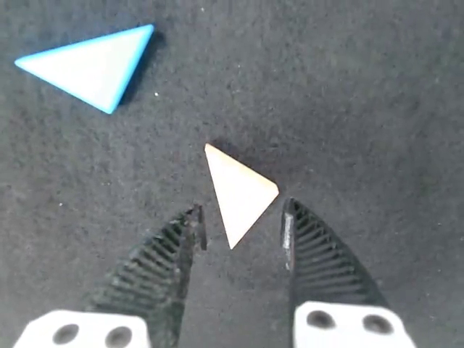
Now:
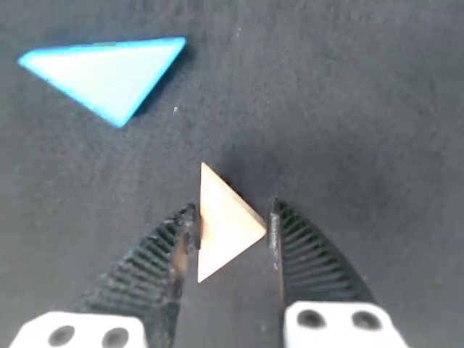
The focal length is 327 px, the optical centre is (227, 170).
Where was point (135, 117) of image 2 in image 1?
[121, 104]
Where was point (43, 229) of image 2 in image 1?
[57, 219]
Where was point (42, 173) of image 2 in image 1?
[49, 167]
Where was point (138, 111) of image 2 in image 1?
[122, 99]
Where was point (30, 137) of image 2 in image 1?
[33, 135]
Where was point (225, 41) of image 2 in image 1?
[192, 22]
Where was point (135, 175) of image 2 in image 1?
[131, 160]
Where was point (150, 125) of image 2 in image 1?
[136, 110]
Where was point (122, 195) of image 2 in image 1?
[122, 179]
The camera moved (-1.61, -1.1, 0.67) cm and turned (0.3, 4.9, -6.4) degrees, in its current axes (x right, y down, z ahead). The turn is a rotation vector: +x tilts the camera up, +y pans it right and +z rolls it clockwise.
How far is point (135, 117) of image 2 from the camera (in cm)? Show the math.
In image 1: (121, 104)
Lens distortion: small
Without the rotation = (121, 104) rotated by (-0.3, -4.9, 6.4) degrees = (98, 90)
Parallax in x = 98 − 135 = -37 px
Pixels from centre = 98 − 227 = -129 px
Depth = (focal length × move right − pixels from centre × move ahead) ÷ parallax = (327 × (-1.61) − (-129) × 0.67) ÷ (-37) = (-526.47 − (-86.43)) ÷ (-37) = -440.04 ÷ (-37) = 11.9 cm
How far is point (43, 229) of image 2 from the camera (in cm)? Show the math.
In image 1: (57, 219)
Lens distortion: small
Without the rotation = (57, 219) rotated by (-0.3, -4.9, 6.4) degrees = (15, 201)
Parallax in x = 15 − 43 = -28 px
Pixels from centre = 15 − 227 = -212 px
Depth = (focal length × move right − pixels from centre × move ahead) ÷ parallax = (327 × (-1.61) − (-212) × 0.67) ÷ (-28) = (-526.47 − (-142.04)) ÷ (-28) = -384.43 ÷ (-28) = 13.7 cm
